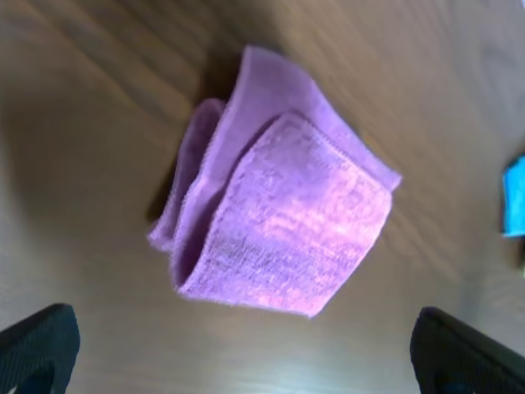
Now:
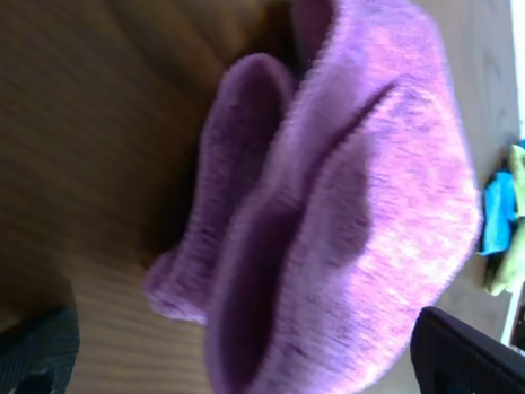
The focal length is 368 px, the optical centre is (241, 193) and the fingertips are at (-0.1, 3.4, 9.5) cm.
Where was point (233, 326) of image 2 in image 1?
[187, 251]
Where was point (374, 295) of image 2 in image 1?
[298, 244]
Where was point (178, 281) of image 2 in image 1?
[162, 231]
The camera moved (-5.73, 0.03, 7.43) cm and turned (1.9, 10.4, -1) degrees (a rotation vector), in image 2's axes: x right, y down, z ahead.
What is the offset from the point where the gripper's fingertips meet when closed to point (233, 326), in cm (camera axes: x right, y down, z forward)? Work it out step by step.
Match in image 1: (187, 251)
Lens distortion: small
With the camera's turn undone = (187, 251) rotated by (-1.9, -10.4, 1) degrees = (114, 265)
Disparity in x = 114 − 233 = -119 px
Pixels from centre = 114 − 241 = -127 px
Depth = (focal length × move right − pixels from centre × move ahead) ÷ disparity = (368 × (-5.73) − (-127) × 7.43) ÷ (-119) = (-2108.64 − (-943.61)) ÷ (-119) = -1165.03 ÷ (-119) = 9.8 cm
Right of the camera = (x − centre x) × depth ÷ focal length = (233 − 241) × 9.8 ÷ 368 = -0.2 cm
Down from the camera = (y − centre y) × depth ÷ focal length = (326 − 193) × 9.8 ÷ 368 = 3.5 cm
Offset = (right, down, depth) − fingertips = (-0.2, 3.5, 9.8) − (-0.1, 3.4, 9.5) = (-0.1, 0.1, 0.3) cm
Is that point where the fingertips would close? yes
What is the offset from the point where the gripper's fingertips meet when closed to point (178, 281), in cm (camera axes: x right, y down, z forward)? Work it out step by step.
Match in image 1: (162, 231)
Lens distortion: small
With the camera's turn undone = (162, 231) rotated by (-1.9, -10.4, 1) degrees = (87, 244)
Disparity in x = 87 − 178 = -91 px
Pixels from centre = 87 − 241 = -154 px
Depth = (focal length × move right − pixels from centre × move ahead) ÷ disparity = (368 × (-5.73) − (-154) × 7.43) ÷ (-91) = (-2108.64 − (-1144.22)) ÷ (-91) = -964.42 ÷ (-91) = 10.6 cm
Right of the camera = (x − centre x) × depth ÷ focal length = (178 − 241) × 10.6 ÷ 368 = -1.8 cm
Down from the camera = (y − centre y) × depth ÷ focal length = (281 − 193) × 10.6 ÷ 368 = 2.5 cm
Offset = (right, down, depth) − fingertips = (-1.8, 2.5, 10.6) − (-0.1, 3.4, 9.5) = (-1.7, -0.9, 1.1) cm
Is that point where the fingertips would close? maybe
